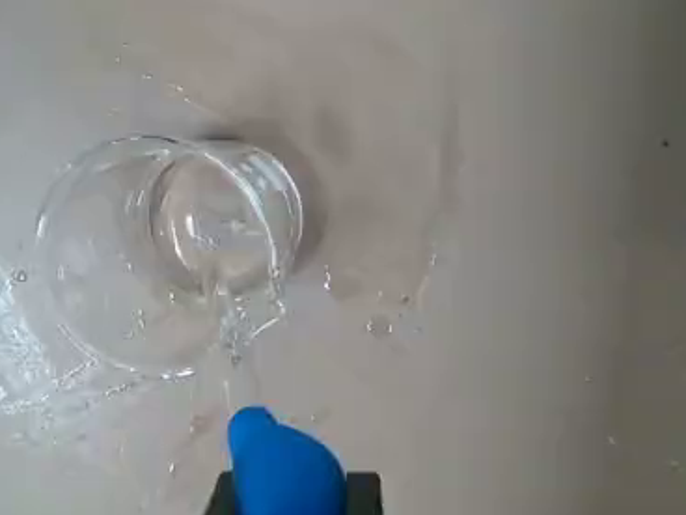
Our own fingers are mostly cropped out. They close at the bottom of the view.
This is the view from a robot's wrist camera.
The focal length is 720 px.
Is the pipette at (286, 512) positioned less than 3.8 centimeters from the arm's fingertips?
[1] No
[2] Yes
[2]

